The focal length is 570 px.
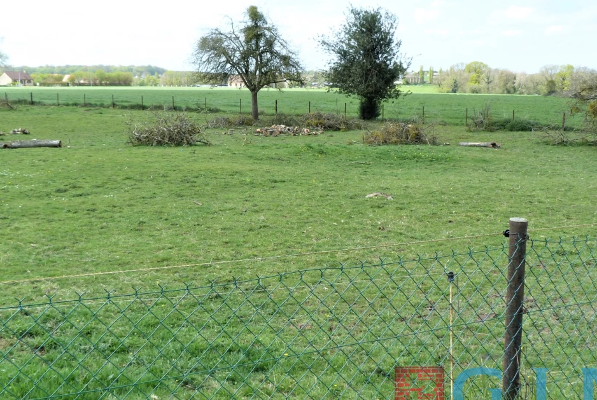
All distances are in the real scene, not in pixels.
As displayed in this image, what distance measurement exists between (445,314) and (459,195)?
7.38m

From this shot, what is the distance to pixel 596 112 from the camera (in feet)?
80.8

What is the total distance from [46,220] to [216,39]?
26.5m

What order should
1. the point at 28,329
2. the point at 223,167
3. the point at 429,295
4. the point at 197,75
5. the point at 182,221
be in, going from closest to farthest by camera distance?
the point at 28,329 < the point at 429,295 < the point at 182,221 < the point at 223,167 < the point at 197,75

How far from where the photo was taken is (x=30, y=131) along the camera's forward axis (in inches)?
1131

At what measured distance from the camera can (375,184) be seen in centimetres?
1453

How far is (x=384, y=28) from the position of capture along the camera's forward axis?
36.8 meters

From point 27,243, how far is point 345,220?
5478 mm

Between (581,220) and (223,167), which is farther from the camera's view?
(223,167)

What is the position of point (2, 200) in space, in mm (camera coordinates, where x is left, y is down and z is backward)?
(6408, 0, -12083)

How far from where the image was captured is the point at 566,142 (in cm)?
2614

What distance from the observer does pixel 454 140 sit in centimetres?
2793

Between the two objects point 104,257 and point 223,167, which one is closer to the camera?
point 104,257

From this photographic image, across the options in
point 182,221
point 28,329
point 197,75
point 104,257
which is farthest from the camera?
point 197,75

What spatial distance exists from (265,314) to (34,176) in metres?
11.1

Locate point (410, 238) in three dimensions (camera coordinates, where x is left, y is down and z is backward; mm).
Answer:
(-1844, 630, -9535)

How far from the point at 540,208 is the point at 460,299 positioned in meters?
6.08

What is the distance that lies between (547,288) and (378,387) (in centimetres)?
328

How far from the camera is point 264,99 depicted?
2471 inches

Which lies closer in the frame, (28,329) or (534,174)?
(28,329)

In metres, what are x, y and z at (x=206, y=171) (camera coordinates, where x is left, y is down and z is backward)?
(2.56, -0.80, -15.77)

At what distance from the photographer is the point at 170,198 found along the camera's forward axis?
1259 cm

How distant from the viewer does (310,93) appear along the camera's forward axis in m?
73.2
